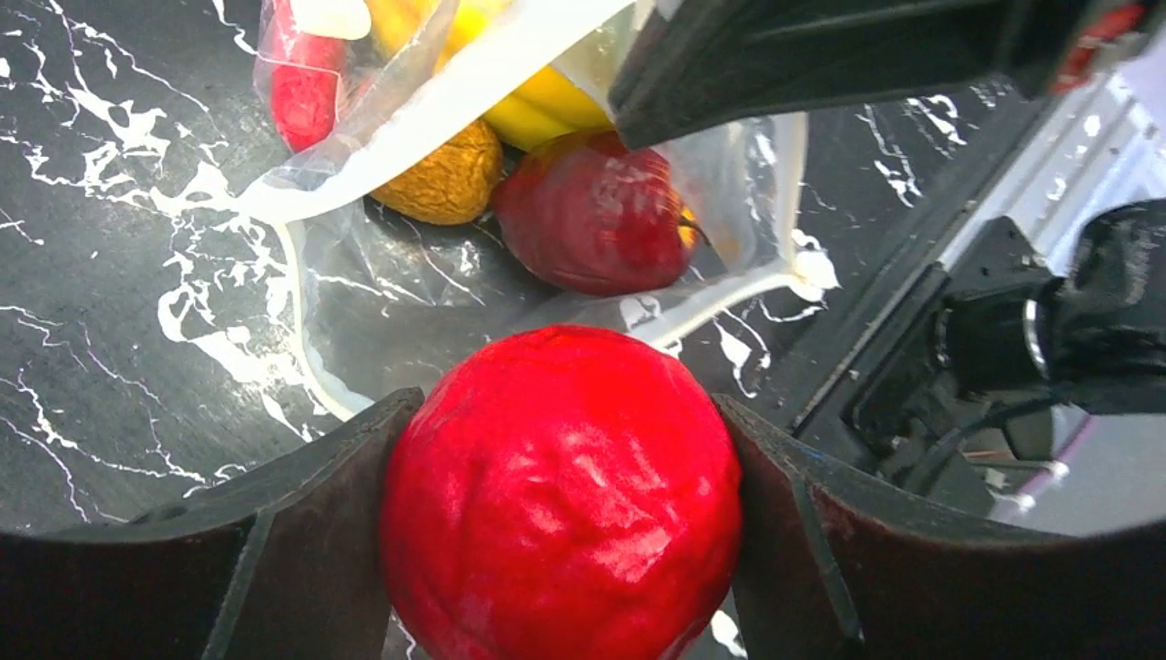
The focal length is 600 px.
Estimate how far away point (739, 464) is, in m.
0.117
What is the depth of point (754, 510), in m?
0.110
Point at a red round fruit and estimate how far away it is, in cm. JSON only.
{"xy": [560, 514], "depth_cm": 9.2}
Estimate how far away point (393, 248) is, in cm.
26.5
